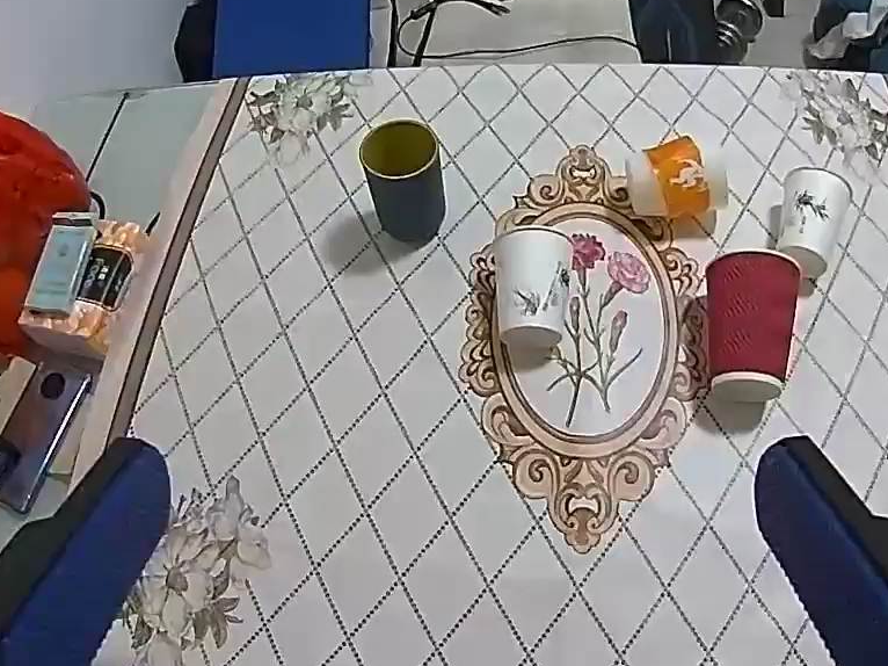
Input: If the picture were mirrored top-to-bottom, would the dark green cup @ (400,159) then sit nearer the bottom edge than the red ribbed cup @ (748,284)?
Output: yes
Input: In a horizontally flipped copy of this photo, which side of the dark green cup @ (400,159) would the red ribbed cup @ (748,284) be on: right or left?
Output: left
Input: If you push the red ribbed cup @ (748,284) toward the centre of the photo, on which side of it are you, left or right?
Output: right
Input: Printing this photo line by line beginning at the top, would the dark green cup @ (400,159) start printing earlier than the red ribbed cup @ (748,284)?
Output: yes
